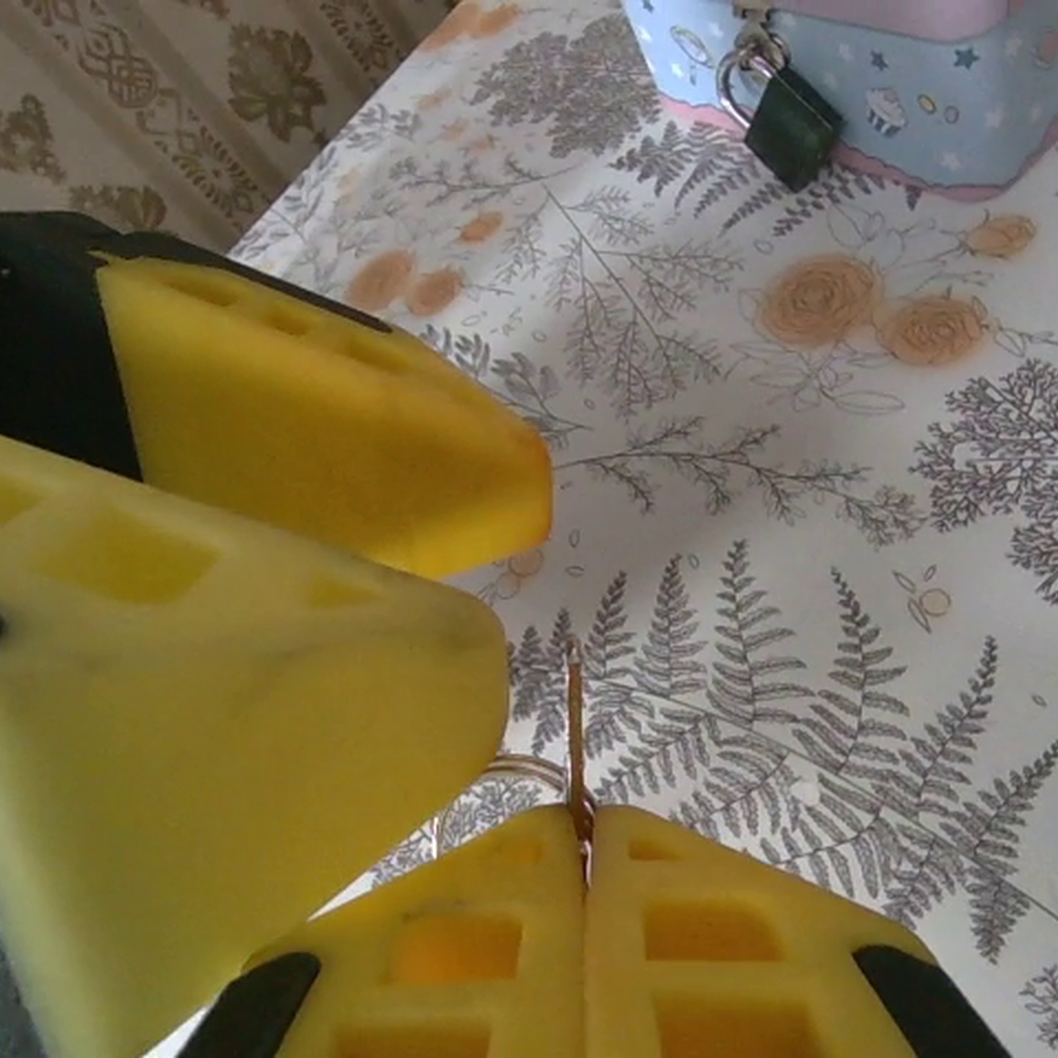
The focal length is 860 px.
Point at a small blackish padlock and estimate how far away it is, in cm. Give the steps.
Pixel: (794, 126)
Edges: (722, 60), (825, 162)
Span in pixels = √((825 - 722)² + (162 - 60)²) = 145 px
Real span ≈ 5.3 cm
Depth = focal length × real span / span in pixels = 860 × 5.3 / 145 = 31.4 cm
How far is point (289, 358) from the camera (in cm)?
10.8
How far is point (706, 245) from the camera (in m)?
0.321
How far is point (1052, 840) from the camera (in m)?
0.181
